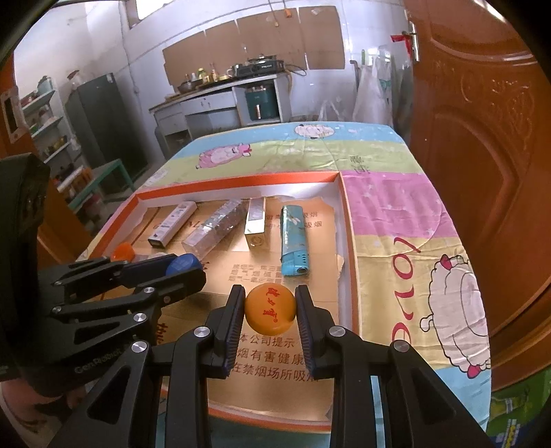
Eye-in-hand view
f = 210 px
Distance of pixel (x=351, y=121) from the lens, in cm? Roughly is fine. approx. 120 cm
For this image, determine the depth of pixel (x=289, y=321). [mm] approx. 107 mm
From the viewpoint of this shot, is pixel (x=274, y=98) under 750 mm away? no
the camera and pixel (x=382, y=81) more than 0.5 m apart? yes
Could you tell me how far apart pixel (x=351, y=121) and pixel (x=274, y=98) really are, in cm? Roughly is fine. approx. 61 cm
